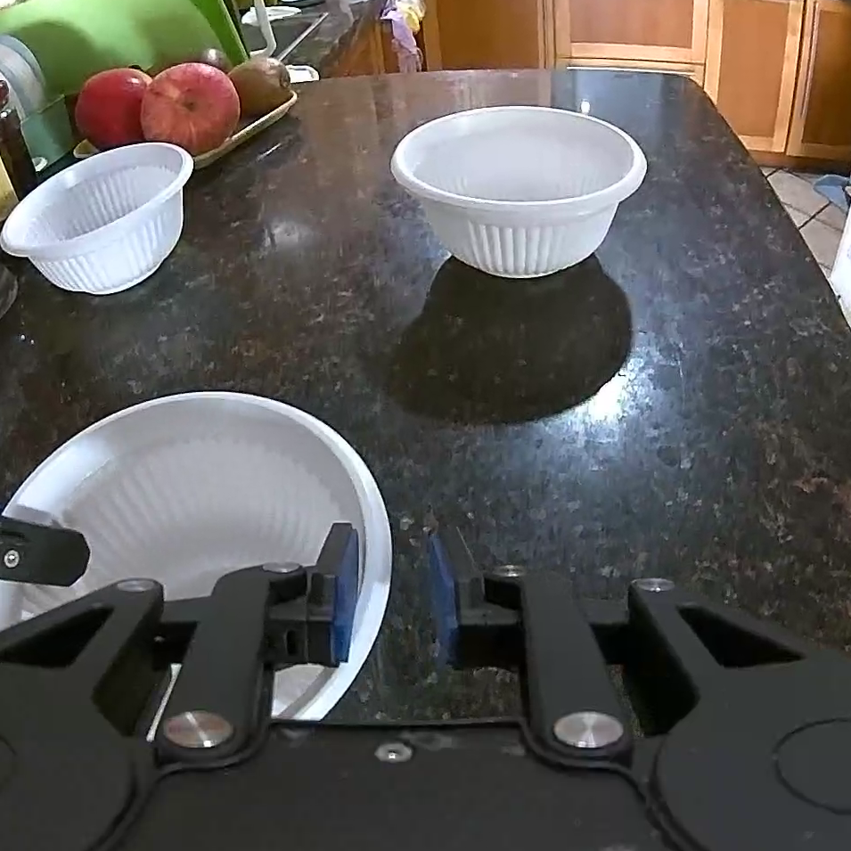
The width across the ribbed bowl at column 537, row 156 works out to 10.3 cm.
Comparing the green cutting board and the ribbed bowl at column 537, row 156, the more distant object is the green cutting board.
